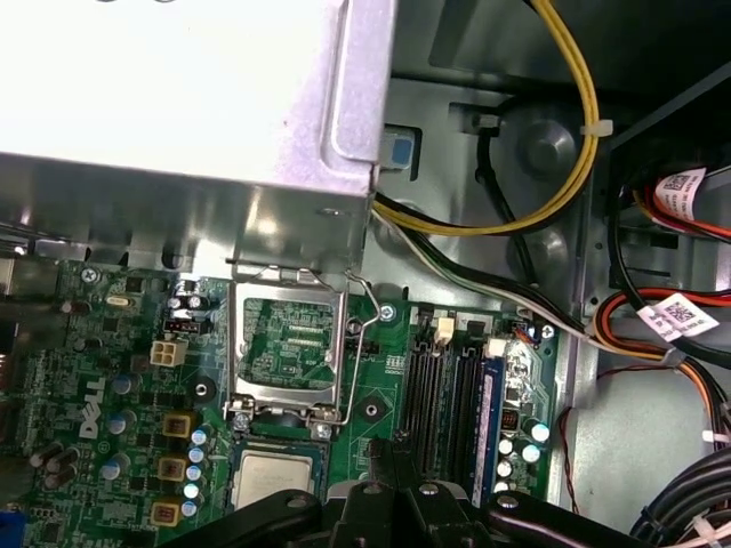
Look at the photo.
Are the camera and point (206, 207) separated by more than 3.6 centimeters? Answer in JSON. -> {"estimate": true}
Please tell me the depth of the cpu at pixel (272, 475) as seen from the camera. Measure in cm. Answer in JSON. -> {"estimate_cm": 19.1}
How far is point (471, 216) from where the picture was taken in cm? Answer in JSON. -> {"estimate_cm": 21.8}
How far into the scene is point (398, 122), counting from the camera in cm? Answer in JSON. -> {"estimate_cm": 22.1}
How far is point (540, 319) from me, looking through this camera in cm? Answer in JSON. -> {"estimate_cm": 19.9}
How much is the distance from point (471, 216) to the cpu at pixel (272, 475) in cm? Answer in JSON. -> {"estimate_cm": 14.8}
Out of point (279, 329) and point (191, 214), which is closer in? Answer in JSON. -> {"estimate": "point (191, 214)"}
